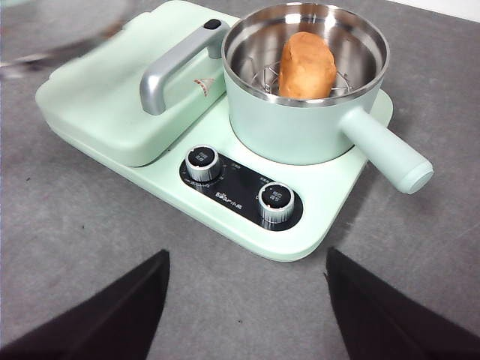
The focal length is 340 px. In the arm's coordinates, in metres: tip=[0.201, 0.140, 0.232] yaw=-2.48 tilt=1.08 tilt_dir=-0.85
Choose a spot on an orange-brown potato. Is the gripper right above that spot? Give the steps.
Orange-brown potato: pixel (307, 64)
Spot straight below the gripper: below the image
Offset right in the image ≈ 0.050 m
Offset up in the image ≈ 0.231 m
Image right, in the arm's axes = (cos(yaw), sin(yaw)) = (cos(-2.48), sin(-2.48)) = (-0.789, -0.614)
Image up, in the arm's axes = (-sin(yaw), cos(yaw)) = (0.614, -0.789)
Move = offset right * image right + offset up * image up = 0.050 * (-0.789, -0.614) + 0.231 * (0.614, -0.789) = (0.102, -0.213) m
Target = tip + move = (0.201, 0.140) + (0.102, -0.213) = (0.303, -0.073) m
Length of the move = sqrt(0.102^2 + (-0.213)^2) = 0.236 m
Lined up (within 0.02 m)? 0.236 >= 0.02, so no
